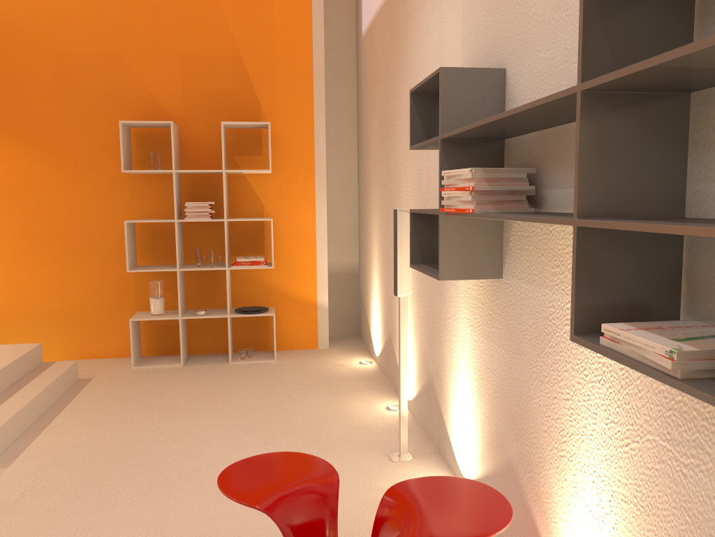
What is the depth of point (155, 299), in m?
5.155
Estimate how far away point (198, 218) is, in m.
5.184
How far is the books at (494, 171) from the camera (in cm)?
210.6
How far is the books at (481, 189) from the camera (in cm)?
210.8
